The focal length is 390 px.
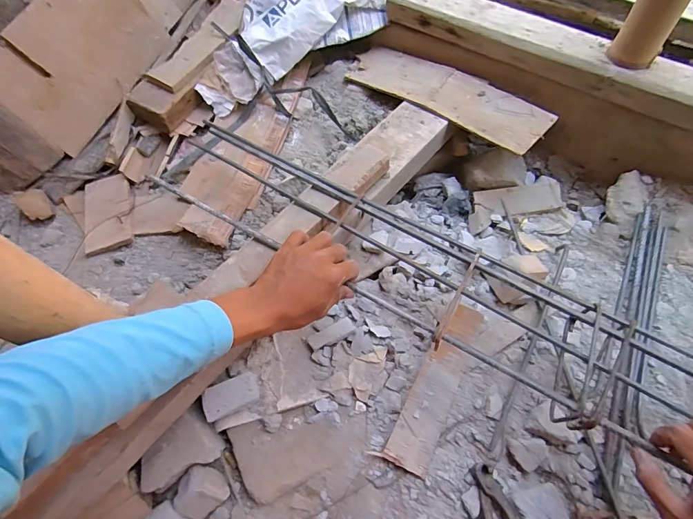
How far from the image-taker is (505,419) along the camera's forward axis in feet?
1.814

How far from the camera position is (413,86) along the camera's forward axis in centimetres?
76.2

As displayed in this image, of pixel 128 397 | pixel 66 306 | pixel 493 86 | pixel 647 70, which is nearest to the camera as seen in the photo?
pixel 128 397

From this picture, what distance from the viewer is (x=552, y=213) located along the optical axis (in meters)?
0.736

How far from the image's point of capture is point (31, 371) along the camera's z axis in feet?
0.795

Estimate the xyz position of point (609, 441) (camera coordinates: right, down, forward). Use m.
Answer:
(0.360, 0.249, 0.533)

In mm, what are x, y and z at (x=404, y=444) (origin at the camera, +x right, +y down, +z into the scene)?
(81, 256, 539)

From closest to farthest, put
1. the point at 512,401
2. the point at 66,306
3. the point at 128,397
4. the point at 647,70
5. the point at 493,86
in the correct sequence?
1. the point at 128,397
2. the point at 66,306
3. the point at 512,401
4. the point at 647,70
5. the point at 493,86

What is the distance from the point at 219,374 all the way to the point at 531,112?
68.7 centimetres

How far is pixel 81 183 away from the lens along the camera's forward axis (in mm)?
767

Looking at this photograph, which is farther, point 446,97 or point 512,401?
point 446,97

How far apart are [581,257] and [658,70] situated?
0.319 m

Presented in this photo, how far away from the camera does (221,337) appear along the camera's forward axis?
36.2 centimetres

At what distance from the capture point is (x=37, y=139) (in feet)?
2.352

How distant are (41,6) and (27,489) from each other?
77.4cm

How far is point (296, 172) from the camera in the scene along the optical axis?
24.34 inches

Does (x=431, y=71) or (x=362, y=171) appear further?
(x=431, y=71)

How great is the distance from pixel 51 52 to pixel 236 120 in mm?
341

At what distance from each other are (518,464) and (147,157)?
2.762 ft

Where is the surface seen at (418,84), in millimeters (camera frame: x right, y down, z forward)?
(142, -345, 767)

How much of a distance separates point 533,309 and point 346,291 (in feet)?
1.036

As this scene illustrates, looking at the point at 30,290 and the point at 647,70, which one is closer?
the point at 30,290

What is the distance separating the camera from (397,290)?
0.653m
